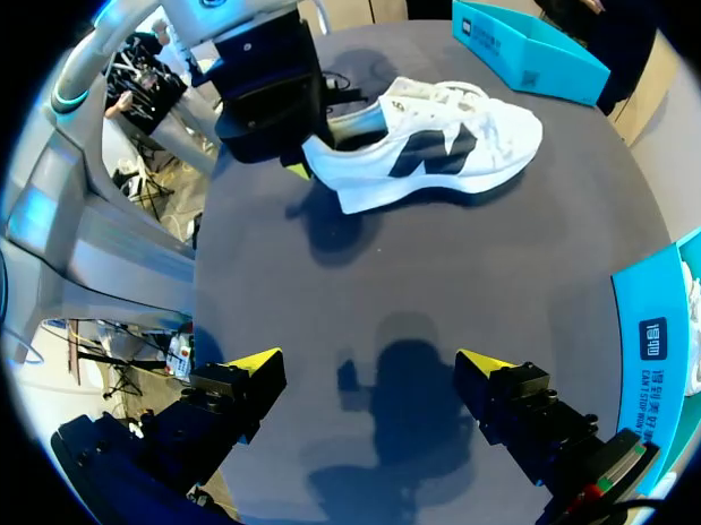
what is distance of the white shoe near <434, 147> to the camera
0.21 m

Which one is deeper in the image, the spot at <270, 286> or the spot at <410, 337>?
the spot at <270, 286>

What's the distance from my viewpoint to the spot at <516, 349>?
0.21 m

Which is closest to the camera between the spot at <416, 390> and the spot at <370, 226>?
the spot at <416, 390>

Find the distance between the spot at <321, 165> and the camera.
0.23 m

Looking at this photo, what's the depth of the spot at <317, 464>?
0.22 m

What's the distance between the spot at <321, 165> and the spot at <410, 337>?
0.20 m

